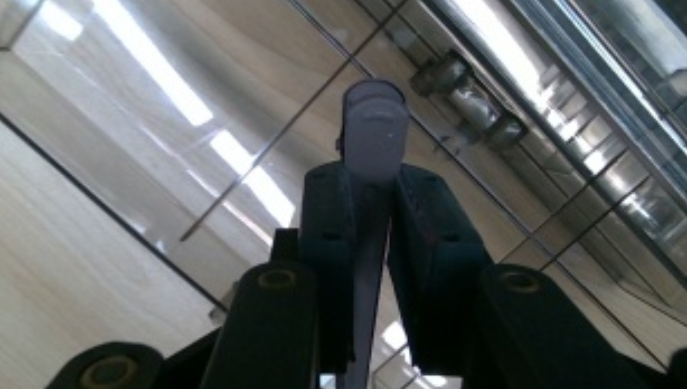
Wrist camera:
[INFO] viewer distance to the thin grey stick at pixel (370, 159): 9 cm
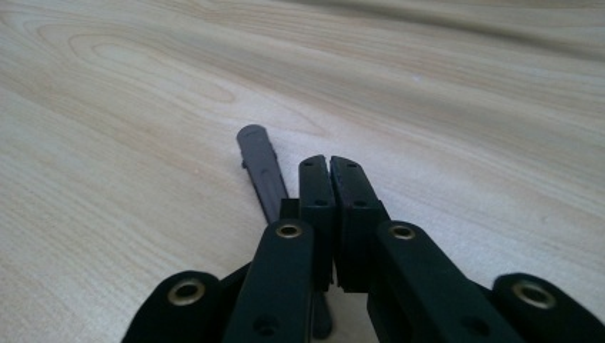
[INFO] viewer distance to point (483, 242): 10 cm
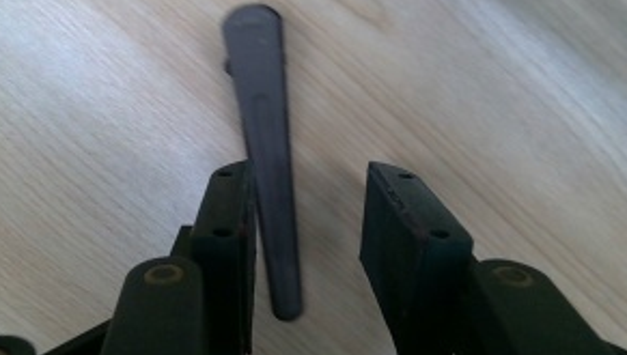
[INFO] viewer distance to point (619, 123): 12 cm
